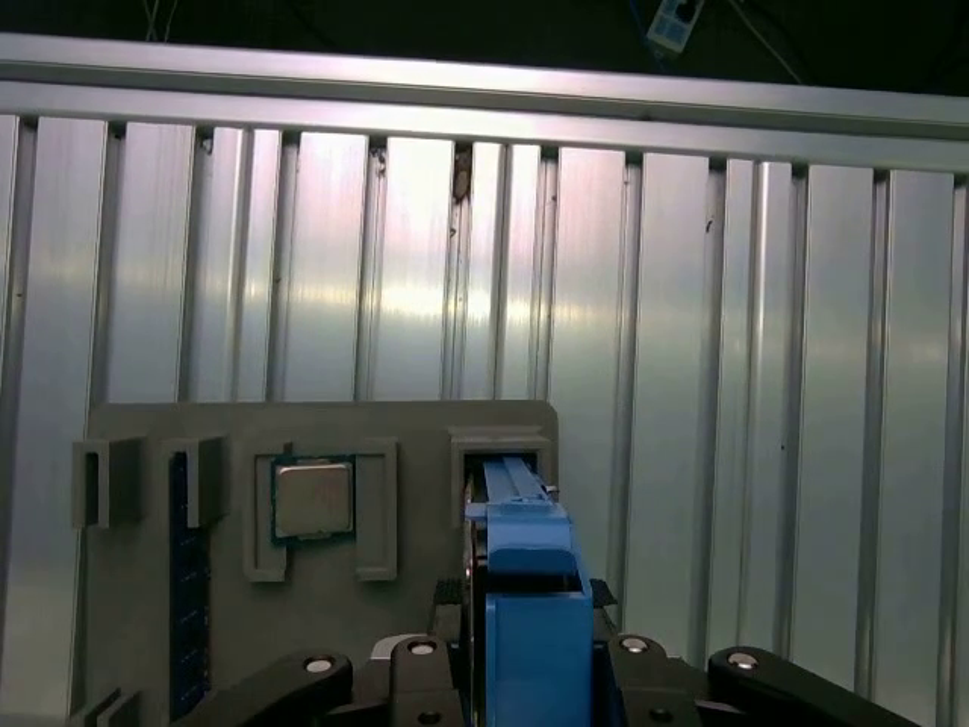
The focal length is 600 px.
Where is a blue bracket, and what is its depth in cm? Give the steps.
Position in the image: (539, 602)
Edges: (487, 598), (589, 587)
Span in pixels = sqrt((589 - 487)^2 + (598 - 587)^2) = 103 px
Actual span ≈ 2.1 cm
Distance = focal length * actual span / span in pixels = 600 * 2.1 / 103 = 12.2 cm
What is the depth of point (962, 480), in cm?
28.4
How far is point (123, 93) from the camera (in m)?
0.274
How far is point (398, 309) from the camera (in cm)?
27.7
